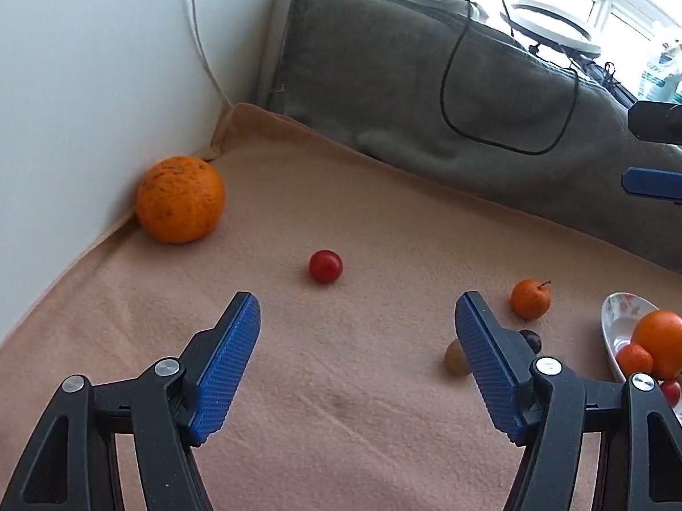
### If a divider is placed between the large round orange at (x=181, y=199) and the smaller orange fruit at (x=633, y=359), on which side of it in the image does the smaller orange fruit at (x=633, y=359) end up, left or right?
Right.

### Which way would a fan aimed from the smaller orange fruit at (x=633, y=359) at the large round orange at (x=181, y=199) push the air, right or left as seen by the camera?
Left.

